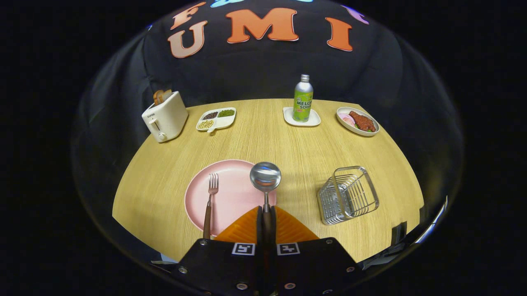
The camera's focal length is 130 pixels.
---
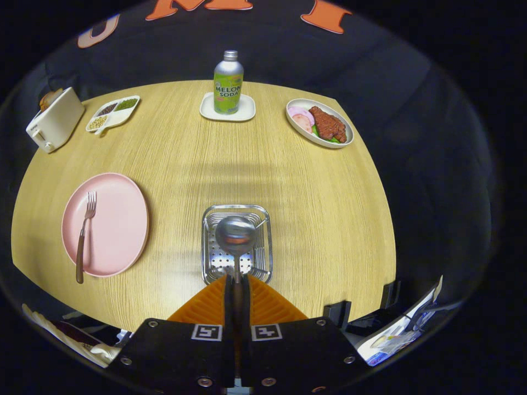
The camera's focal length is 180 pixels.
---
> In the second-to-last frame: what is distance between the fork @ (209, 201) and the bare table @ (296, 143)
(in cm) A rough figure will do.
29
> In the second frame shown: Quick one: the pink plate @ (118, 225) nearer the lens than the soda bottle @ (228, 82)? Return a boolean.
True
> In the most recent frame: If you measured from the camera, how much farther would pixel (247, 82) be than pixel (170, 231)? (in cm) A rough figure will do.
24
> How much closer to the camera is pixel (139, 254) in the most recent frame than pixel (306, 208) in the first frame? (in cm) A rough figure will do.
4
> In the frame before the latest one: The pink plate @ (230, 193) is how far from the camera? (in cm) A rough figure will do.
28
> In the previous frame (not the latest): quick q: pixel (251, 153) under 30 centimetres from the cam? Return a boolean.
False
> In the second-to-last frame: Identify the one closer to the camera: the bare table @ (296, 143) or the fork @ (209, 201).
fork
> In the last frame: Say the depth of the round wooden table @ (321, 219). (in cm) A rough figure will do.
32
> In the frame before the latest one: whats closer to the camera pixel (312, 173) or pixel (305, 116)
pixel (312, 173)
